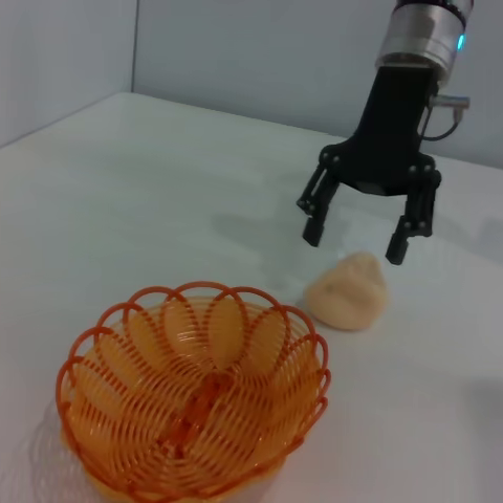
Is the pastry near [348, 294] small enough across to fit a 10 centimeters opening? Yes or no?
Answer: Yes
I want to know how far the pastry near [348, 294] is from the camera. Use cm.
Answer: About 47.6 centimeters.
